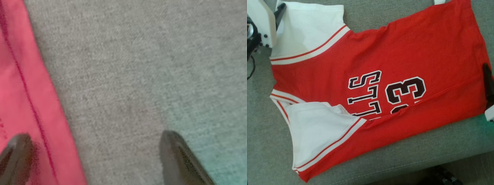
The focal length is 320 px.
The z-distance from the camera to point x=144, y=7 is 13.5 centimetres.
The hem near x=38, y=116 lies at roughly 10.6 centimetres from the camera.
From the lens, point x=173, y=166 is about 8.8 centimetres away.
